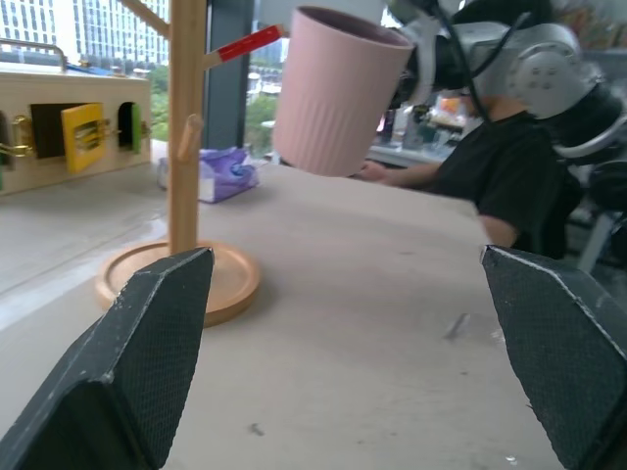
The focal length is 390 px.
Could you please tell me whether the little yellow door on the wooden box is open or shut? Open
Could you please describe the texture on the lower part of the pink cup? Fine vertical ridges
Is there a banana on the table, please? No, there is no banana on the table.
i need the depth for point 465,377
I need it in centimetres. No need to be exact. 26 cm
